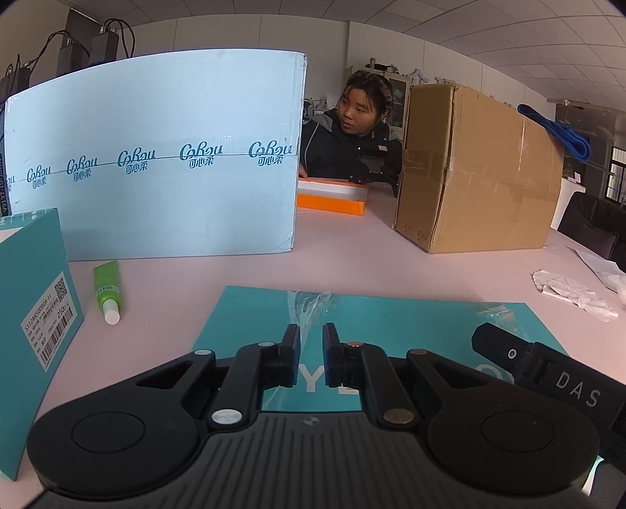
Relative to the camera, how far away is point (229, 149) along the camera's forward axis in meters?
0.310

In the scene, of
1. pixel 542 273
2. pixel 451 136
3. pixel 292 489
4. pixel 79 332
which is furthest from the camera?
pixel 542 273

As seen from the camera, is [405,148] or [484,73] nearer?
[405,148]

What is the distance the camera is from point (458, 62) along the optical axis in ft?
10.275

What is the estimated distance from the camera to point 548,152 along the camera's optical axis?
0.414m

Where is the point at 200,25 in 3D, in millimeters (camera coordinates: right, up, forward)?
(-1394, 2990, 2576)

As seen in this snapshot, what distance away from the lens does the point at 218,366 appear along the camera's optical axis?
3.53 inches

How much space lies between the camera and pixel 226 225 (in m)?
0.351

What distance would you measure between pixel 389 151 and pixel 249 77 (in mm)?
644

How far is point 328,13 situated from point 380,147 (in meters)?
3.233

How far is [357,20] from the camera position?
2.744 metres

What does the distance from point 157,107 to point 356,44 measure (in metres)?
3.806

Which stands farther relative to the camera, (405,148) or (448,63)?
(448,63)

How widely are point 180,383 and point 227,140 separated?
29.7cm

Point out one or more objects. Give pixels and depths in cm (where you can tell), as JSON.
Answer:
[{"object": "pale-blue carton", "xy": [157, 157], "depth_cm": 29.0}, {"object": "green tube", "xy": [107, 290], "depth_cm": 23.7}, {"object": "clear plastic wrapper", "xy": [309, 304]}, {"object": "flat teal box", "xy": [391, 317]}]

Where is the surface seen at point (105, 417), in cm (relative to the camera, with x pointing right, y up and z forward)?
(-4.9, -3.6, 4.9)

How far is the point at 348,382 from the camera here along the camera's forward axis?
0.100 metres

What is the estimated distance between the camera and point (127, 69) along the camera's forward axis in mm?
233
